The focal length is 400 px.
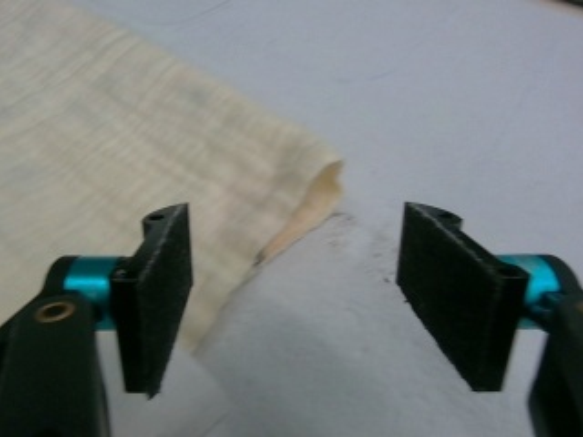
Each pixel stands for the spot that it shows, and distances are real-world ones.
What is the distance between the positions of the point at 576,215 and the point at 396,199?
0.262 ft

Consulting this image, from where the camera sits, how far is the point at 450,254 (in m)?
0.083

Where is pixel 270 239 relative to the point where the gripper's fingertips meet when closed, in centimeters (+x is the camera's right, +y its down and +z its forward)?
(-0.7, 0.2, 4.8)

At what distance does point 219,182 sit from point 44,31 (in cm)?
17.8

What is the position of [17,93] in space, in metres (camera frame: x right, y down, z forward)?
(-0.149, -0.068, 0.201)

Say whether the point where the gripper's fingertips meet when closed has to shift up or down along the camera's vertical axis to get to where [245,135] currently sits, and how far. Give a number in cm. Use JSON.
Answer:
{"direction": "up", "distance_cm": 4.8}

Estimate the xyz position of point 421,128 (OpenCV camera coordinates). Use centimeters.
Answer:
(6.8, -4.7, 21.4)

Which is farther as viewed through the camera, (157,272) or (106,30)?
(106,30)

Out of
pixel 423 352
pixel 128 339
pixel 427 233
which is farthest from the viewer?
pixel 423 352

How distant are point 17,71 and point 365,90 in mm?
201

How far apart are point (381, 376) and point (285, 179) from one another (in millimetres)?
91

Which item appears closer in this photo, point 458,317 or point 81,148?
point 458,317

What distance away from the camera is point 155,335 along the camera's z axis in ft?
0.236

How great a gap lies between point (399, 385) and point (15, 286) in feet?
0.452

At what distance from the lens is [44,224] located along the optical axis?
15.2 cm

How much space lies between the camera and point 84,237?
151 millimetres

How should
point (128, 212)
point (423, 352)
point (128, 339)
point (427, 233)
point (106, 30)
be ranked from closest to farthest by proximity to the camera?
point (128, 339) < point (427, 233) < point (423, 352) < point (128, 212) < point (106, 30)

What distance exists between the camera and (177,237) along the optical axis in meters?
0.090

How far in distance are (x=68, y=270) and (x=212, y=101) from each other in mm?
158

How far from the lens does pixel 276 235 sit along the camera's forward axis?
16.2cm

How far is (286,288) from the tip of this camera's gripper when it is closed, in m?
0.040

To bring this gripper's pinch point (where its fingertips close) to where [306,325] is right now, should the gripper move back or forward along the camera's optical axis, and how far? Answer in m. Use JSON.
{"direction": "forward", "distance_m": 0.027}

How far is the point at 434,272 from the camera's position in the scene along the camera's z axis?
8.8 cm

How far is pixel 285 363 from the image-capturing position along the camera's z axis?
0.130 meters

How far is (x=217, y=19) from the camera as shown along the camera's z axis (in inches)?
10.63

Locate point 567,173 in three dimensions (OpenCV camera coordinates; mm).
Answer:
(133, -22, 204)

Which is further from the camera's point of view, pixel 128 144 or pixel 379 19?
pixel 379 19
